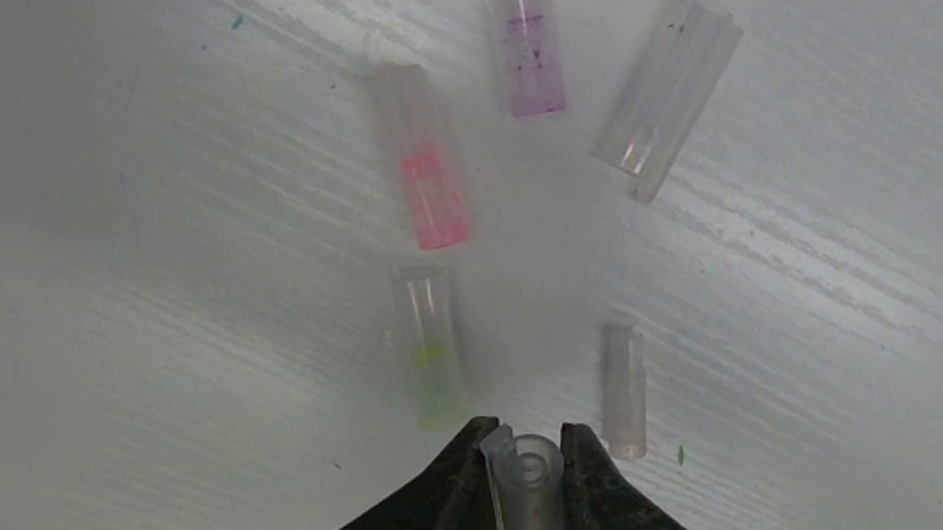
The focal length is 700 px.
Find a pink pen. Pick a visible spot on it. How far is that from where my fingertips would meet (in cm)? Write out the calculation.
Where the fingertips would meet: at (531, 434), depth ≈ 14.9 cm
Pink pen: at (413, 118), depth ≈ 15.5 cm
Ahead = object depth − fingertip depth = 15.5 − 14.9 = 0.6 cm
Right of the fingertips ≈ -2.7 cm
Down from the fingertips ≈ -7.0 cm
Distance = √(ahead² + right² + down²) = √(0.6² + (-2.7)² + (-7.0)²) = 7.5 cm
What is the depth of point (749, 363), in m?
0.184
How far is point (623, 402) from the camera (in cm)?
18.3
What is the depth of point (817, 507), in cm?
20.1
